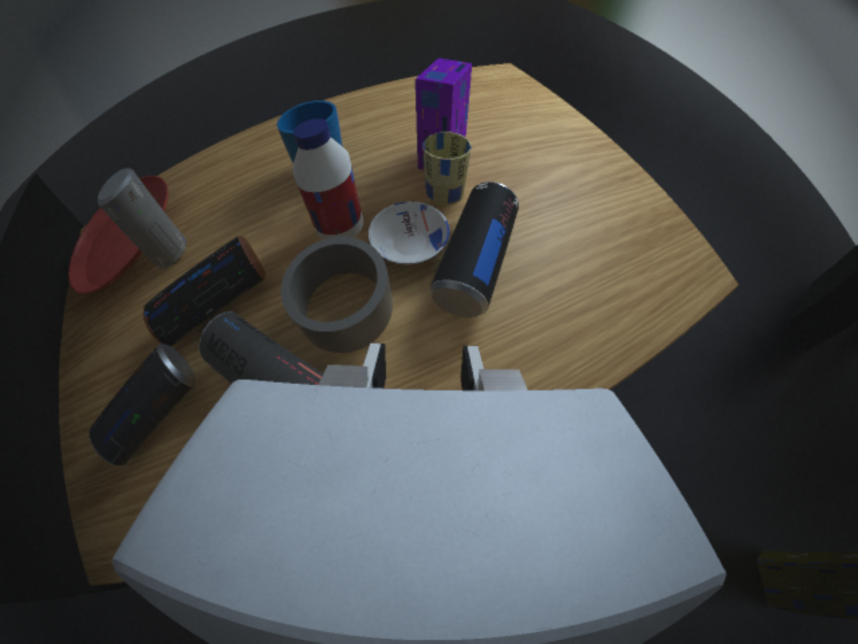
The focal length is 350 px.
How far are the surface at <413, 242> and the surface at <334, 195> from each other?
Approximately 3.8in
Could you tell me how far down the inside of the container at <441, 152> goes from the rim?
Approximately 2.6in
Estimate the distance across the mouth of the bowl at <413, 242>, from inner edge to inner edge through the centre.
Approximately 3.0in
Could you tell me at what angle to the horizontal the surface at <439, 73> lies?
Approximately 0°
